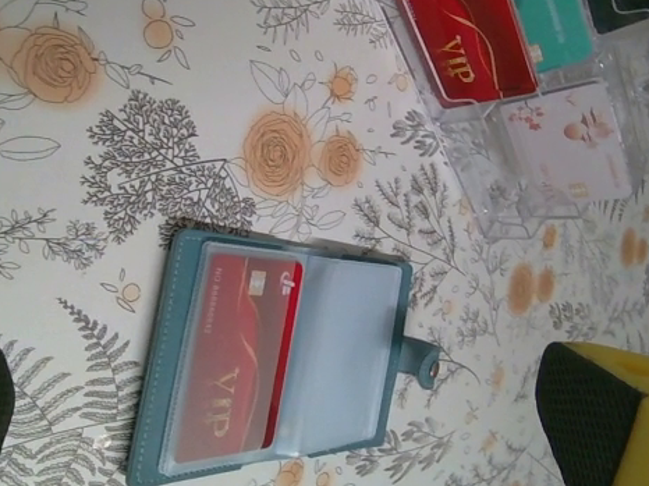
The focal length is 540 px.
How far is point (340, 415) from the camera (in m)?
0.278
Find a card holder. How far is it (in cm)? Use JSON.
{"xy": [369, 339], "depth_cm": 28.9}
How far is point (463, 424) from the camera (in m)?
0.367
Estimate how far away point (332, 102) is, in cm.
27.4
